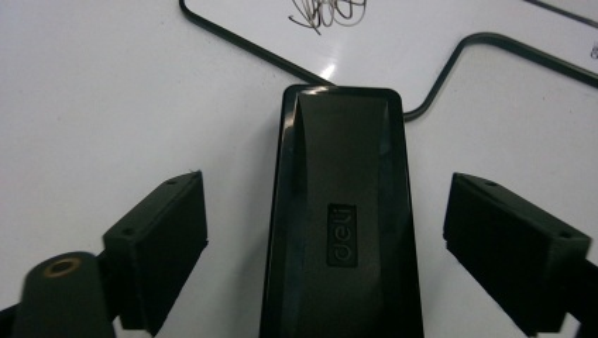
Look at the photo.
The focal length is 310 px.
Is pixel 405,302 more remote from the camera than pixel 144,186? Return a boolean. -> false
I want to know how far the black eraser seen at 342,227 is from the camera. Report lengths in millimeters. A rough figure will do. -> 105
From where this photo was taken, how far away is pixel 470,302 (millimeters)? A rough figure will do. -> 122
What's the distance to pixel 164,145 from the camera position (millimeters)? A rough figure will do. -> 152
